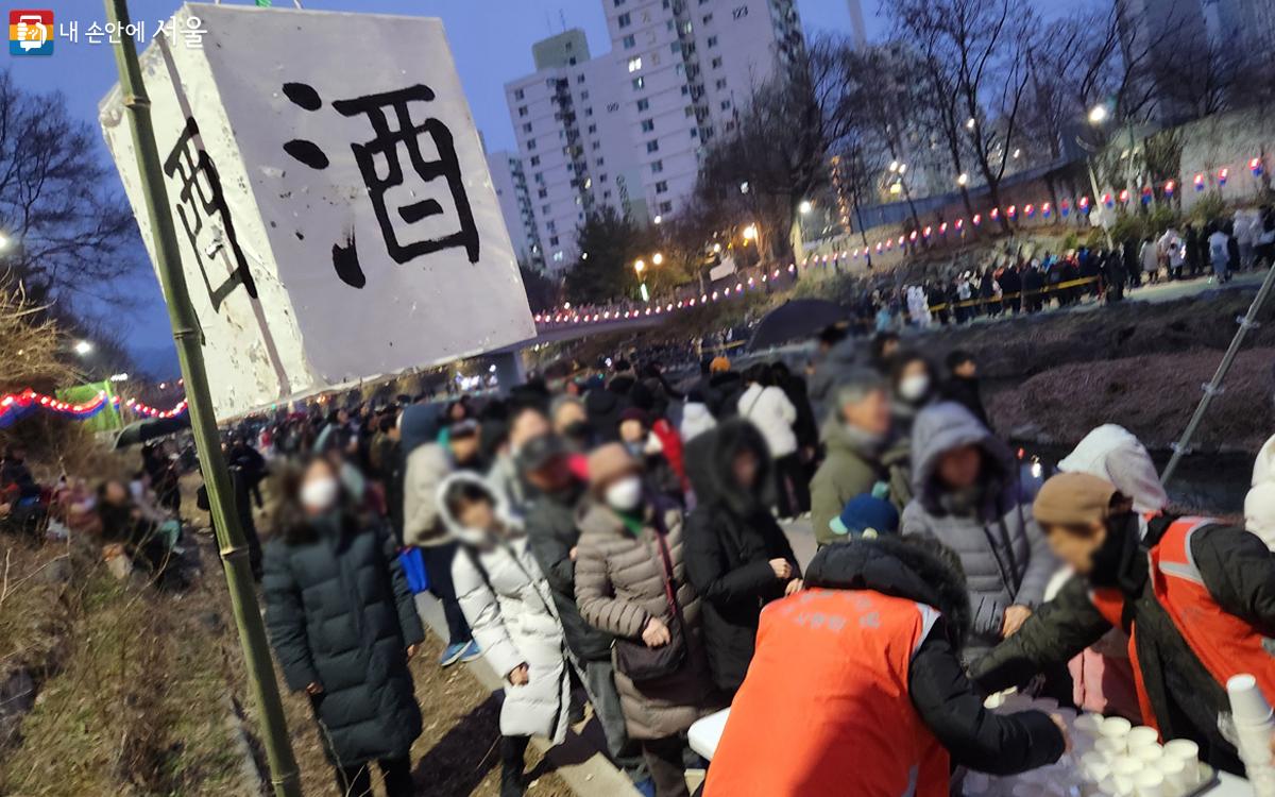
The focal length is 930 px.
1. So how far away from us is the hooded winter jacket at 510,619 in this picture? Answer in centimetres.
Around 402 cm.
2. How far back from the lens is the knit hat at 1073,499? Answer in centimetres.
Around 261 cm.
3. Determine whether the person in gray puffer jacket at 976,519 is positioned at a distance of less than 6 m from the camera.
Yes.
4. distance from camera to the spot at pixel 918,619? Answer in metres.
Around 3.36 m.
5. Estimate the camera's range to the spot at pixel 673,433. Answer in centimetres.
Around 252 cm.
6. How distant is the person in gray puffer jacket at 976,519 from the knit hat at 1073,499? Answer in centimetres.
Around 27 cm.
